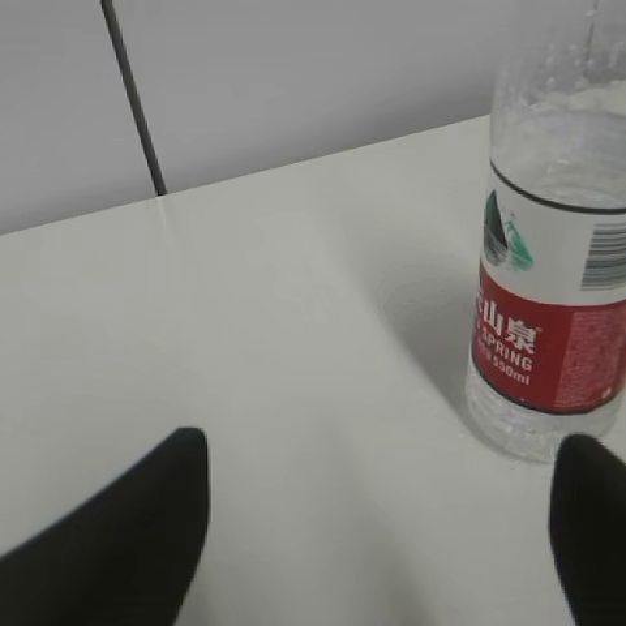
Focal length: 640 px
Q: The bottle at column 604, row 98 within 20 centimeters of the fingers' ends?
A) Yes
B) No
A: A
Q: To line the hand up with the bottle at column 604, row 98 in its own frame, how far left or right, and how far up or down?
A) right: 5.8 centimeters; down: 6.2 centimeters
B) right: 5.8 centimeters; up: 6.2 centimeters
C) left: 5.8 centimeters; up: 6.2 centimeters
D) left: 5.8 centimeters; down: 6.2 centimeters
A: B
